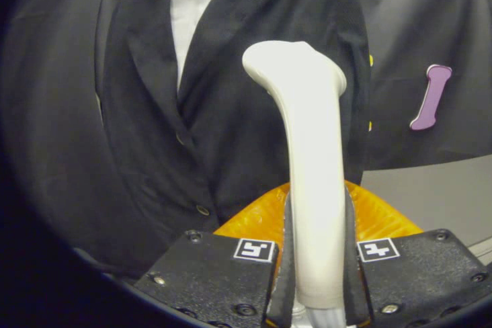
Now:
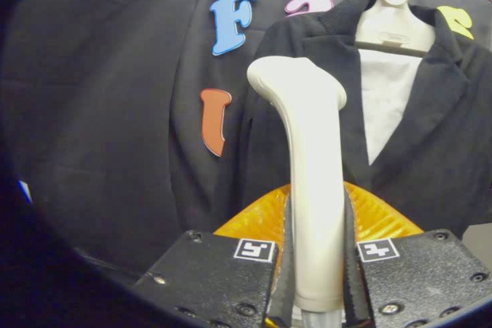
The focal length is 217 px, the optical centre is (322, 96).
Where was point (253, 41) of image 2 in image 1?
hidden
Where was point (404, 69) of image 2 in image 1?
out of view
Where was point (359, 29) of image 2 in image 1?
out of view
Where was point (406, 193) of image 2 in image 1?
[219, 114]
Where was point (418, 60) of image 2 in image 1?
out of view
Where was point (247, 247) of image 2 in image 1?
on the gripper
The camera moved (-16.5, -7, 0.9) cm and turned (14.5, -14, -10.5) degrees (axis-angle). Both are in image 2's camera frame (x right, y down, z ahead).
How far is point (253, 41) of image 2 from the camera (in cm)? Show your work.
Match in image 1: hidden, so can't triangulate
Depth by eye ~ 80.2 cm
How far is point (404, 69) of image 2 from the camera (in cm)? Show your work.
Match in image 1: out of view, so can't triangulate
Depth by eye ~ 26.7 cm
